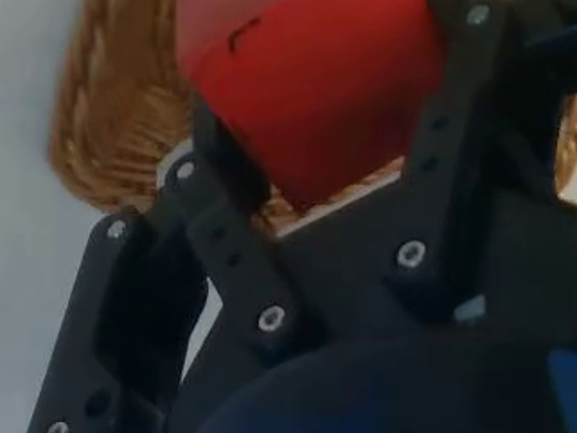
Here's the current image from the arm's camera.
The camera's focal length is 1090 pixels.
> What distance separates the basket @ <110, 9> from the camera? (Unit: cm) Return JSON.
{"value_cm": 34.4}
> At what distance from the camera does the spot at pixel <15, 203> appear? (Unit: cm) Return JSON.
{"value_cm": 46.6}
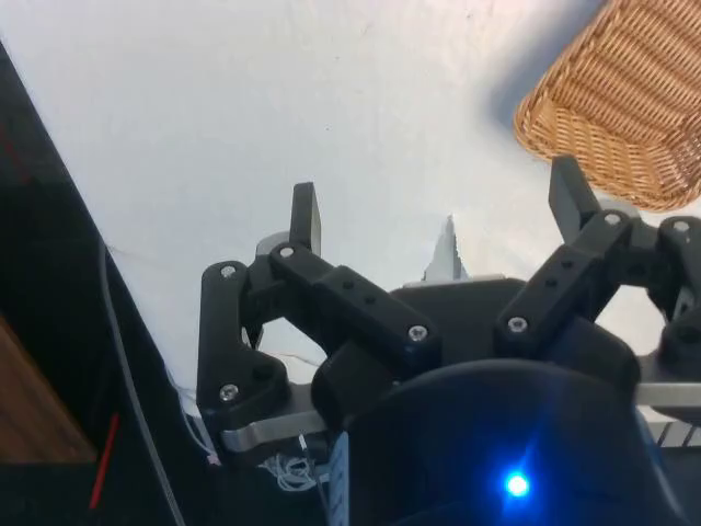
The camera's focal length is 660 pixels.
> What distance separates the spot at pixel <221, 87> from the camera? (Unit: cm) Return JSON.
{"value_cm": 58.6}
> At what distance from the camera does the basket @ <613, 119> appear? (Unit: cm) Return JSON.
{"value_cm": 59.3}
